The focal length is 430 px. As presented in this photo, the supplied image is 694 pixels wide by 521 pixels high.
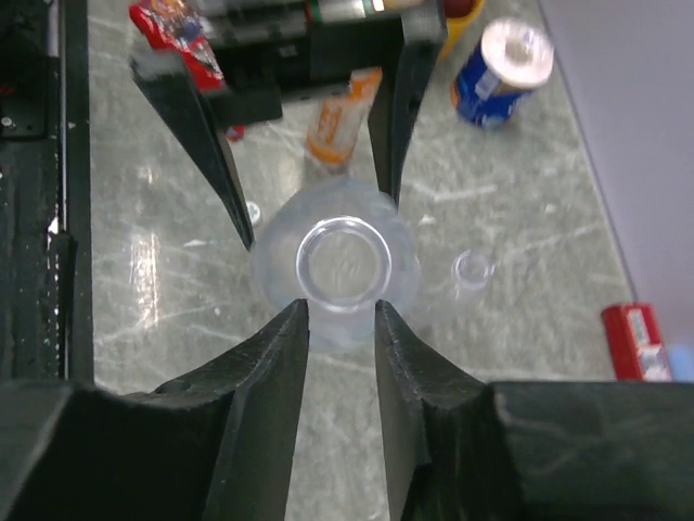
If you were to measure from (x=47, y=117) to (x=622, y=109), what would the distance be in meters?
0.771

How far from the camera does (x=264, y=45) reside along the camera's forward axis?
20.2 cm

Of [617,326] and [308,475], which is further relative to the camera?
[617,326]

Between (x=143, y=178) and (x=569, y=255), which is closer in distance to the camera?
(x=143, y=178)

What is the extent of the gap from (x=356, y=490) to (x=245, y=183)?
39.0 cm

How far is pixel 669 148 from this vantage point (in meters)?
0.549

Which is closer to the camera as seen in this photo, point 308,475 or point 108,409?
point 108,409

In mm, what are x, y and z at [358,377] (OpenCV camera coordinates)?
(4, 143, 511)

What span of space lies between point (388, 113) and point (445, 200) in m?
0.388

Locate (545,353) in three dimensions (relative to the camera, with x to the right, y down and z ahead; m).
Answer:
(0.255, 0.127, 0.567)

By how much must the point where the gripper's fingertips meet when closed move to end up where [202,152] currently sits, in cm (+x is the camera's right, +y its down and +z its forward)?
(-7.3, -7.2, 6.8)

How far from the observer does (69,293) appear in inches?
18.68

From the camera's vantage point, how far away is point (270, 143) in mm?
568

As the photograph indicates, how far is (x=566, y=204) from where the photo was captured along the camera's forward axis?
0.636 m

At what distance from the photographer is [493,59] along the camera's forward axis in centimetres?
54.9

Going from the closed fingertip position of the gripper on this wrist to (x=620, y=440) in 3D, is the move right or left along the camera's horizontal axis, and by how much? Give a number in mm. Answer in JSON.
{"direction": "right", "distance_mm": 25}

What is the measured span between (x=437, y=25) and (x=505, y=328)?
45.6cm

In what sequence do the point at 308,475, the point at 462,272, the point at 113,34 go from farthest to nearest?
the point at 113,34
the point at 308,475
the point at 462,272

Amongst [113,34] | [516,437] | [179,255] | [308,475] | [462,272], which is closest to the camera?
[516,437]

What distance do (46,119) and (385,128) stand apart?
0.491 metres

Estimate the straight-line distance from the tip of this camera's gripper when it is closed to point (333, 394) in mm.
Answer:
379

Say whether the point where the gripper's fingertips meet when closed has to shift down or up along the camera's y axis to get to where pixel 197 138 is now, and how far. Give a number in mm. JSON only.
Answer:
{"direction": "up", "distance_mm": 78}

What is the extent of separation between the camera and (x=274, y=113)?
25.2 centimetres

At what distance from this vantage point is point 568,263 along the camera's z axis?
610 millimetres

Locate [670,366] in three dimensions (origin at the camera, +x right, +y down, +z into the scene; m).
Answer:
(0.426, 0.146, 0.569)

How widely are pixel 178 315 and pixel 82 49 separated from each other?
377 mm

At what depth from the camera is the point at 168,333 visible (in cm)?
48.2
